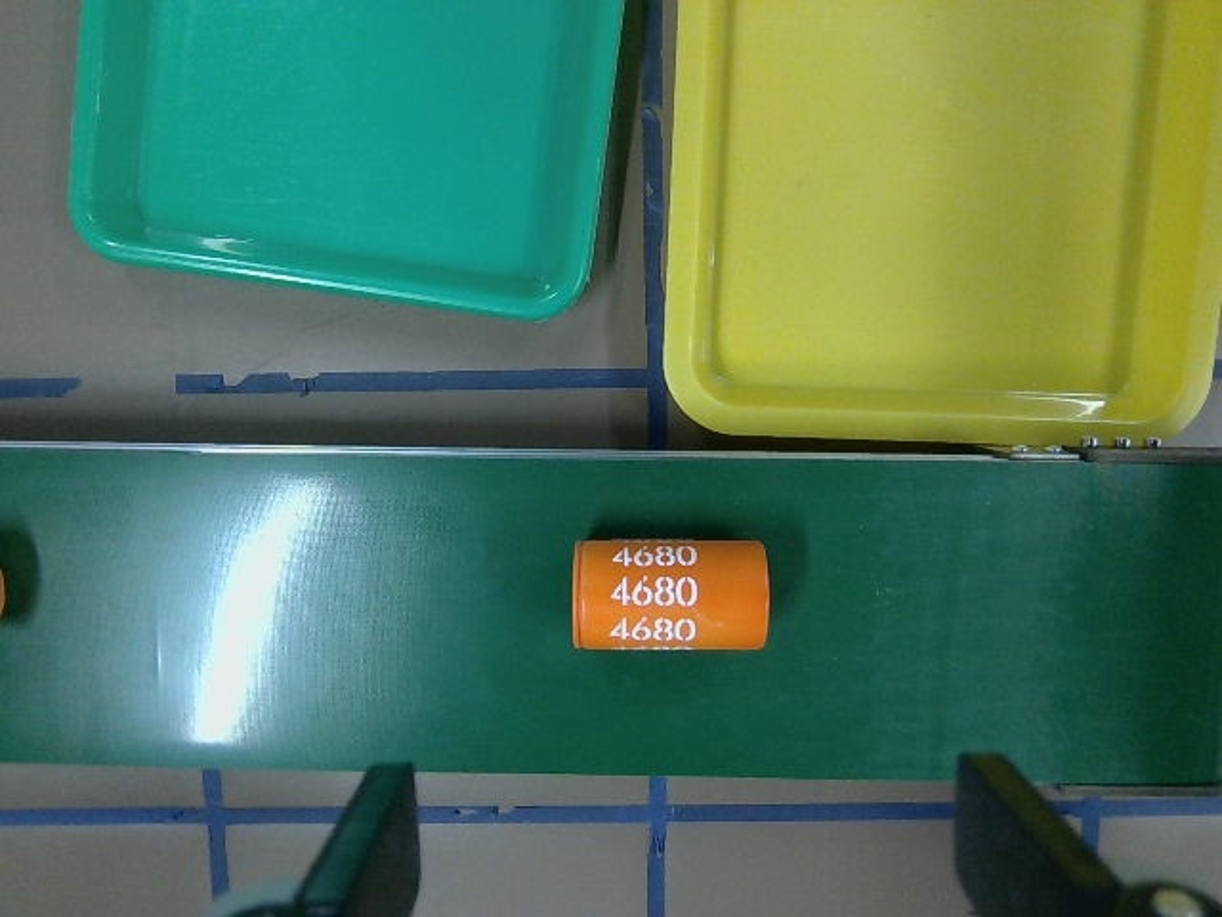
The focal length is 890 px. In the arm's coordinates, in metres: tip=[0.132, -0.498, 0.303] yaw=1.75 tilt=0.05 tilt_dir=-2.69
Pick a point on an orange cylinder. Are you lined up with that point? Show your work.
Orange cylinder: pixel (652, 593)
Where the gripper would land: (652, 566)
Gap right in the image ≈ -0.001 m
Gap up in the image ≈ -0.010 m
Image right, in the arm's axes = (cos(yaw), sin(yaw)) = (cos(1.75), sin(1.75)) = (-0.178, 0.984)
Image up, in the arm's axes = (-sin(yaw), cos(yaw)) = (-0.984, -0.178)
Move = gap right × image right + gap up × image up = -0.001 × (-0.178, 0.984) + (-0.010) × (-0.984, -0.178) = (0.010, 0.001) m
New position = tip + move = (0.132, -0.498) + (0.010, 0.001) = (0.142, -0.497) m
Distance to move = √(0.010² + 0.001²) = 0.010 m
Lined up (within 0.02 m)? 0.010 < 0.02, so yes
